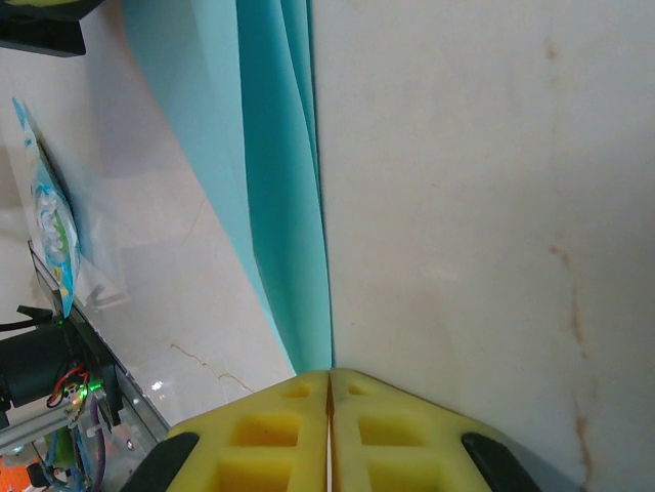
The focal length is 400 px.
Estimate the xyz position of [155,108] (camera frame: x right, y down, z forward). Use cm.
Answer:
(-5.8, -4.7, 13.6)

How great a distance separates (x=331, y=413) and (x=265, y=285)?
0.119ft

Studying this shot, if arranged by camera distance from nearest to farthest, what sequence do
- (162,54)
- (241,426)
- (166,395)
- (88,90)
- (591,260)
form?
1. (591,260)
2. (241,426)
3. (162,54)
4. (88,90)
5. (166,395)

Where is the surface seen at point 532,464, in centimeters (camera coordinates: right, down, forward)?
(3.2, 3.4, 6.2)

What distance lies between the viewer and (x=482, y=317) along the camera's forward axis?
62 mm

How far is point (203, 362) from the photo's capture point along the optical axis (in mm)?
162

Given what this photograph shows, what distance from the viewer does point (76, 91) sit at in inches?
8.16

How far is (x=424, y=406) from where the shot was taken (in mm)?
73

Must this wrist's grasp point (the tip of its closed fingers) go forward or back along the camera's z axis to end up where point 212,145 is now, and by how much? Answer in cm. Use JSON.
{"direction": "forward", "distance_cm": 1.8}

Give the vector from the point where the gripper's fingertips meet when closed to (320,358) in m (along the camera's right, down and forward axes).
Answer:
(-0.002, -0.007, 0.001)

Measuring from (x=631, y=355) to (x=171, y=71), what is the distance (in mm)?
128

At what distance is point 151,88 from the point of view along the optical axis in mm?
134

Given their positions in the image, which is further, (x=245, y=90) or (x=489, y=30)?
(x=245, y=90)

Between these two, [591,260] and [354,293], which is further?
[354,293]

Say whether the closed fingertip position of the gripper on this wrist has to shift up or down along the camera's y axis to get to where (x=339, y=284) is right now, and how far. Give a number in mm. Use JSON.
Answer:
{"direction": "up", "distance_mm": 25}

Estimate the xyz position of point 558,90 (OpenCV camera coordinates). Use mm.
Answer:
(28, -19, 48)

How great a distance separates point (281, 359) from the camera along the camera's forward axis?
0.372 feet

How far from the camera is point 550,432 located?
2.30 inches

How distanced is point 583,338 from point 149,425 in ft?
0.94

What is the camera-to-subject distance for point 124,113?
16.0 centimetres

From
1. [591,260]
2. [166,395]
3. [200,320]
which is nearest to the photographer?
[591,260]

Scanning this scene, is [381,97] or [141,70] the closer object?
[381,97]

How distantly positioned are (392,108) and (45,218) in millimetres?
288

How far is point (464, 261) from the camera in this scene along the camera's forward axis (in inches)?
2.46

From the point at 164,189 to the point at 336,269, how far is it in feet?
0.30

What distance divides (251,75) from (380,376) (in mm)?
69

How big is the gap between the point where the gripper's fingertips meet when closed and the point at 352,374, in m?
0.01
